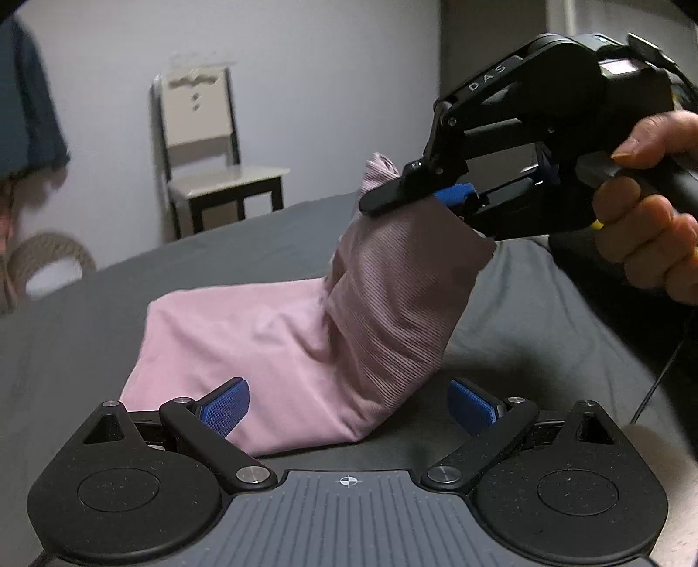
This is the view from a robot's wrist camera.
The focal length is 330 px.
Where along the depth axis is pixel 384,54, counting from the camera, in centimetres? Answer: 168.3
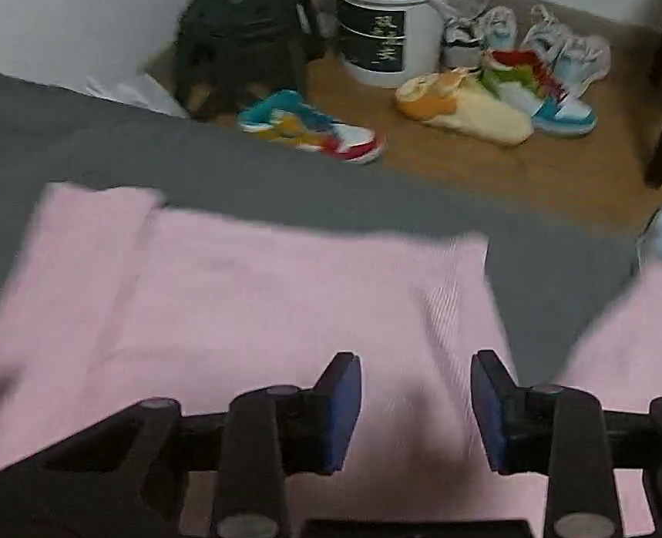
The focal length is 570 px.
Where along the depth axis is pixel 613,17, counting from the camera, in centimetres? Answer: 114.9
